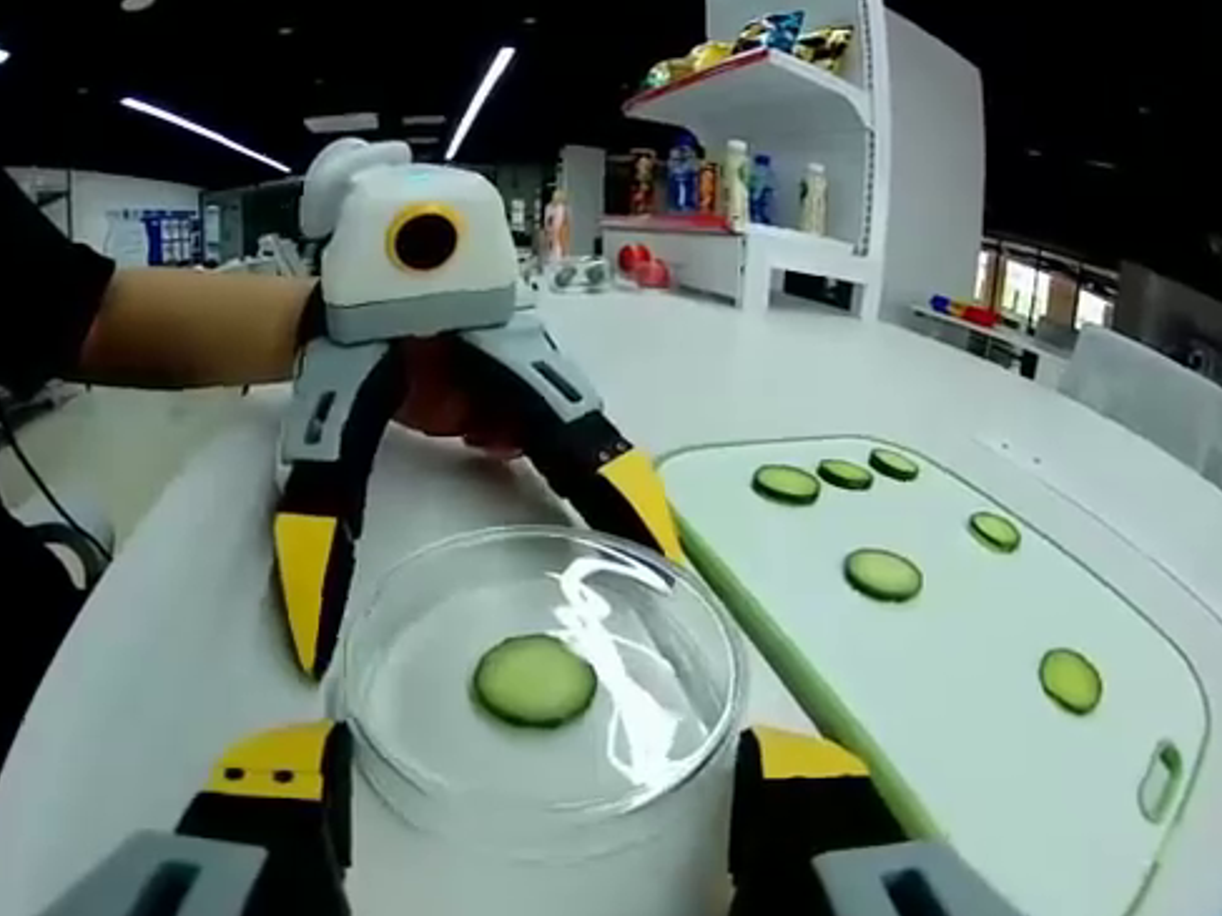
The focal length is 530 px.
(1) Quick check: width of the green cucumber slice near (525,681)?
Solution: The true width of the green cucumber slice near (525,681) is 3.3 centimeters.
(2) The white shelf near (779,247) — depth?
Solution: From where the picture was taken, the white shelf near (779,247) is about 85.2 centimeters away.
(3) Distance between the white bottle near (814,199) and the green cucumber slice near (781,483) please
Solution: The segment joining the white bottle near (814,199) and the green cucumber slice near (781,483) has a length of 105.7 centimeters.
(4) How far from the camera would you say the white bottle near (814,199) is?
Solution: From the lens, the white bottle near (814,199) is about 92.8 centimeters away.
